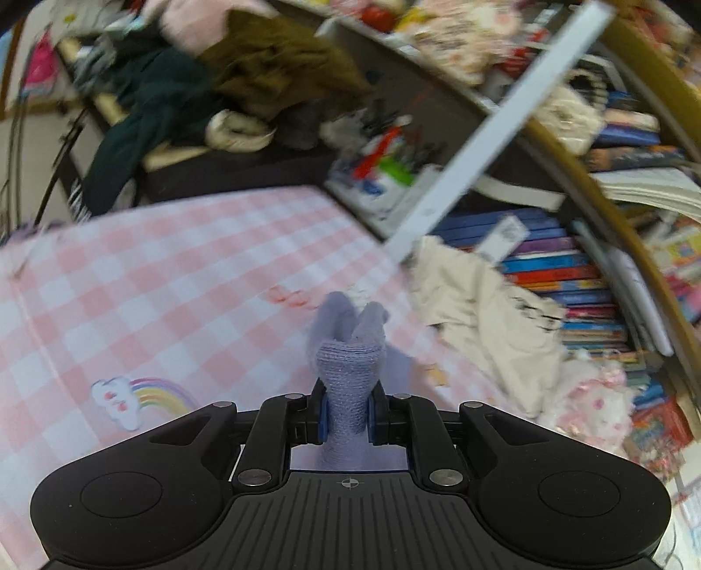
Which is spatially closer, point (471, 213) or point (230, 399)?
point (230, 399)

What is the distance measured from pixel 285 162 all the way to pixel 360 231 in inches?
6.63

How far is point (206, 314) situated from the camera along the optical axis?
253 mm

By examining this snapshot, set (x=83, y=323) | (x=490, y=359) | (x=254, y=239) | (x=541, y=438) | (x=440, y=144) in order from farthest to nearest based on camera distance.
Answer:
(x=440, y=144) > (x=490, y=359) > (x=254, y=239) > (x=83, y=323) > (x=541, y=438)

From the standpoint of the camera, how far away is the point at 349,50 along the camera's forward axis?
588mm

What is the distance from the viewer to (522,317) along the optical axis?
481 millimetres

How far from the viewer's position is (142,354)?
195 millimetres

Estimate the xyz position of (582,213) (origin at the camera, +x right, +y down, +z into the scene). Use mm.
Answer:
(398, -154, 451)

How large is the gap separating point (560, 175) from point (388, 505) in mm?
611

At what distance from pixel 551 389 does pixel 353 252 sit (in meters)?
0.388

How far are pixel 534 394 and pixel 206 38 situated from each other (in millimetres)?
748

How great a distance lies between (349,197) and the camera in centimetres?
59.8

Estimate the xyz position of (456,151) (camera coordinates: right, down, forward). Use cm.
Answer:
(22.2, -32.3, 62.1)

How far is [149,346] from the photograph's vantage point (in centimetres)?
20.3

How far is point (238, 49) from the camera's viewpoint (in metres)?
0.344

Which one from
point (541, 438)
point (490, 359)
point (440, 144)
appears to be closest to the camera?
point (541, 438)

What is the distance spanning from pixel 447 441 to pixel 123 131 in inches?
18.03

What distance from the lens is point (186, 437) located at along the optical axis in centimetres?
7.6

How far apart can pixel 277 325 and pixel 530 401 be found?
0.406 meters

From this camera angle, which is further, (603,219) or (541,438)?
(603,219)

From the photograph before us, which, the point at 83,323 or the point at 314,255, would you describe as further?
the point at 314,255

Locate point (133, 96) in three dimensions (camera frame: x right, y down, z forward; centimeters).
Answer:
(-29.8, -28.1, 30.4)

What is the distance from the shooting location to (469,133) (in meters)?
0.611
